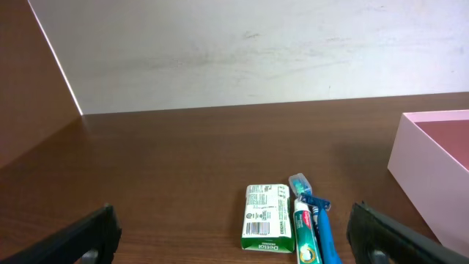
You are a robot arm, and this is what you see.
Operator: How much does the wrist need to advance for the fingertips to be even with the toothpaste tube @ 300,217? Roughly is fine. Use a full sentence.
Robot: In the gripper's forward direction, the gap from the tips to the toothpaste tube @ 300,217 measures 13 cm.
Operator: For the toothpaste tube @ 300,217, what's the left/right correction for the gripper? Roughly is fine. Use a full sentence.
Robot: The left/right gap between the gripper fingers and the toothpaste tube @ 300,217 measures 8 cm right.
